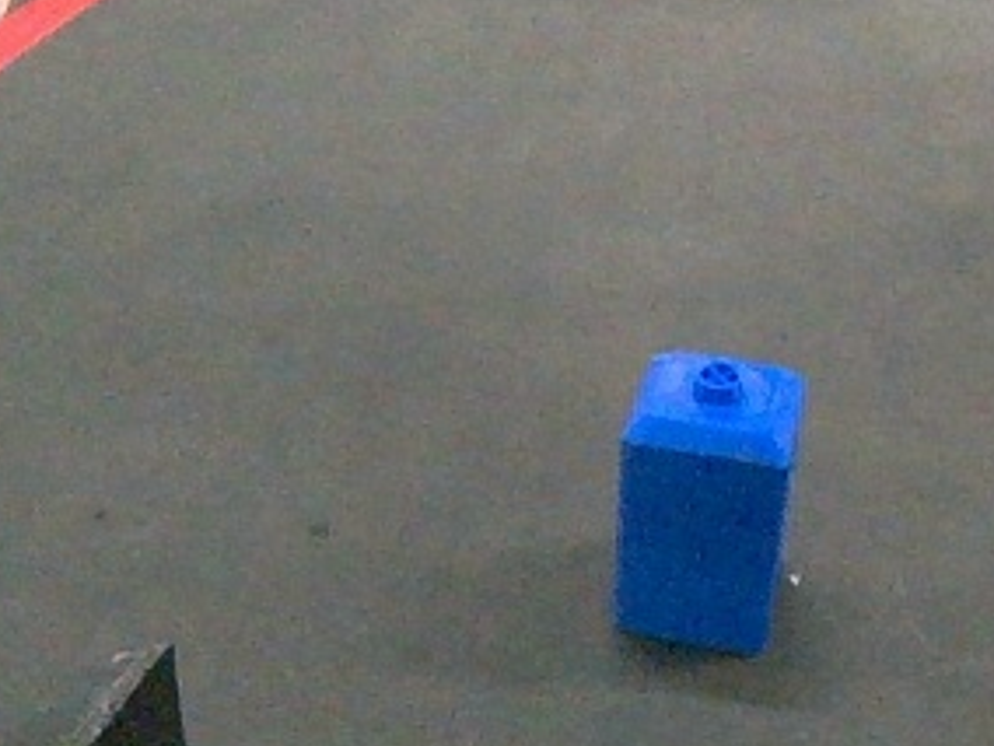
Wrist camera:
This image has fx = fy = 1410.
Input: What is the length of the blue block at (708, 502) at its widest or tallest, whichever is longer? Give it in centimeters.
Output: 8.4 centimeters
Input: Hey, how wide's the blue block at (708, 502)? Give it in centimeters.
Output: 4.8 centimeters
